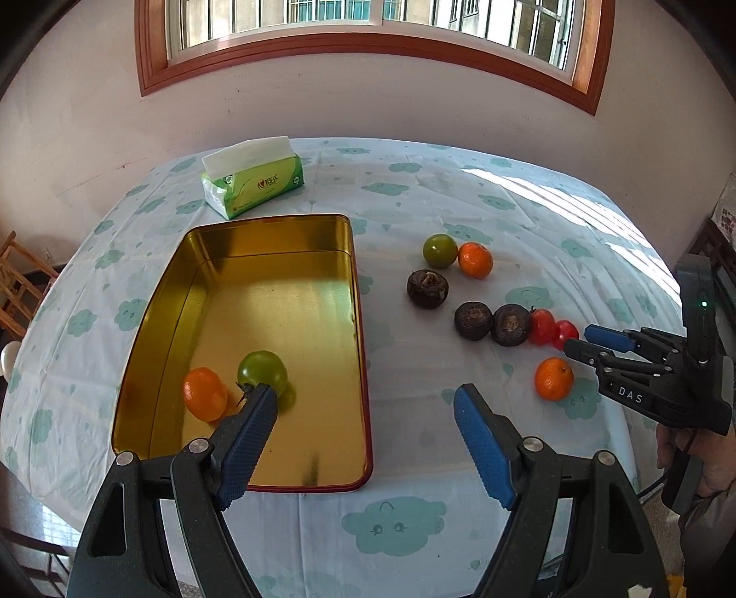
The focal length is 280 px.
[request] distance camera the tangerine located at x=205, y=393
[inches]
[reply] 6.6 inches
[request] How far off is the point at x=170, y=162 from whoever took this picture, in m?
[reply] 0.513 metres
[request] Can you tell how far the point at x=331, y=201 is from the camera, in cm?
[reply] 37.0 centimetres
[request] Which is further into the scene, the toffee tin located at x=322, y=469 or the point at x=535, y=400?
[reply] the point at x=535, y=400
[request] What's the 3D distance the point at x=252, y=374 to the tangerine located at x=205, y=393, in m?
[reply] 0.039 metres
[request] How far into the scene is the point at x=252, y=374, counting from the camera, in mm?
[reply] 177 millimetres
